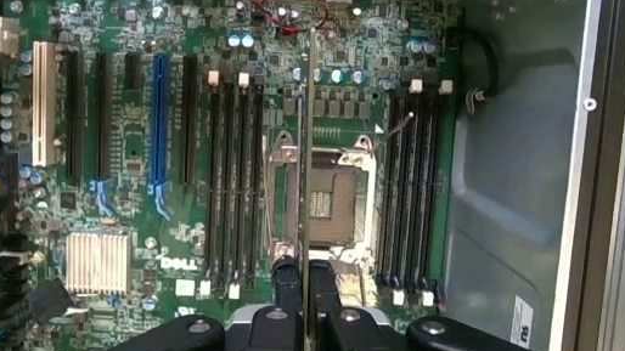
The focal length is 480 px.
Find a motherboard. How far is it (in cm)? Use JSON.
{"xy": [153, 108], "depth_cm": 33.6}
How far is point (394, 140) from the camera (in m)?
0.34
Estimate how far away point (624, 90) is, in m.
0.18
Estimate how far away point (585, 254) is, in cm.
19.0
